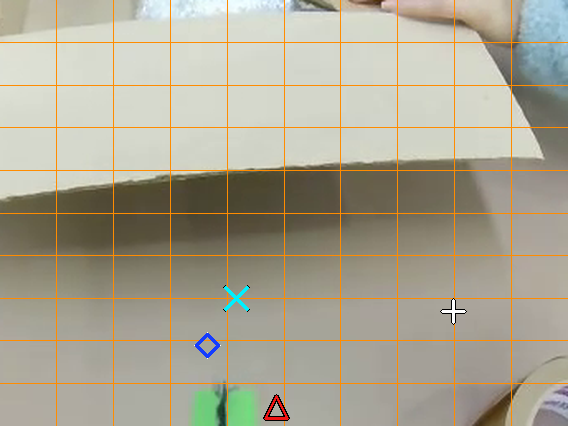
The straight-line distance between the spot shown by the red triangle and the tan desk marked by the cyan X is seven centimetres.
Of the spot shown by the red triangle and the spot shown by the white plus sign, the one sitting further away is the spot shown by the white plus sign.
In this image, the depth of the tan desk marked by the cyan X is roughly thirty-six centimetres.
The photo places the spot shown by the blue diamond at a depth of thirty-four centimetres.
